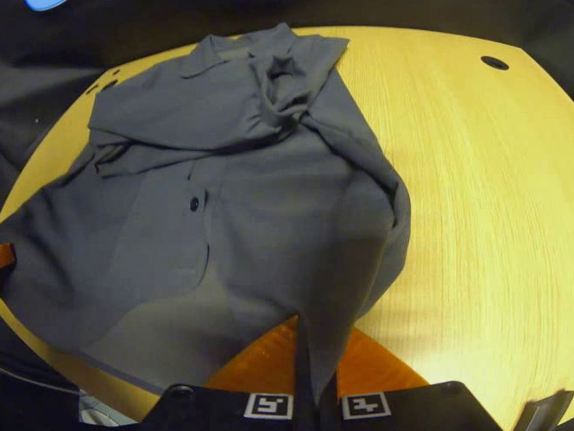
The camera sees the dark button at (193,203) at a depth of 25.3 cm.
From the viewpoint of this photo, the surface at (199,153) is 27.9 cm away.
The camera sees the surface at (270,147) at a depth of 27.7 cm.
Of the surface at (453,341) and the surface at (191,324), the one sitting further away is the surface at (191,324).
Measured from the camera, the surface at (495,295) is 16.5 cm away.
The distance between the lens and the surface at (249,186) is 25.6 cm.
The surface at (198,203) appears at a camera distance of 25.2 cm.
